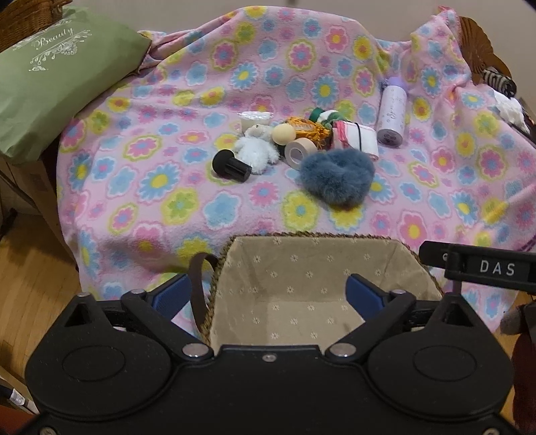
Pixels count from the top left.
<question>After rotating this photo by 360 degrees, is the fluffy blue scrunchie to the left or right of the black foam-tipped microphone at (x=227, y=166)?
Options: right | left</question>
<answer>right</answer>
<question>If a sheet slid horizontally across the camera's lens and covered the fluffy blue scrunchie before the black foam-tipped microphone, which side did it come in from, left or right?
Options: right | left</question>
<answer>right</answer>
